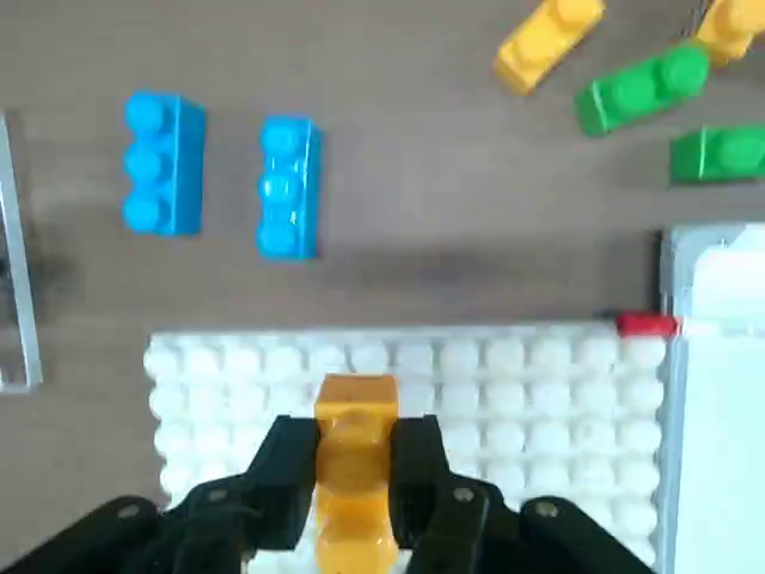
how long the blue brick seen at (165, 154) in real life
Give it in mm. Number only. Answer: 95
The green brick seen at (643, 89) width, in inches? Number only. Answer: 1.3
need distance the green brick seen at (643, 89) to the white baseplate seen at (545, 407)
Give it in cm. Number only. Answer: 21.2
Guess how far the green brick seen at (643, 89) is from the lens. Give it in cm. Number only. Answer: 27.2
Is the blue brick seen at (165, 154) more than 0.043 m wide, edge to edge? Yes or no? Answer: yes
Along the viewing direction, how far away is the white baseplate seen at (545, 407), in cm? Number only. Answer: 32.5
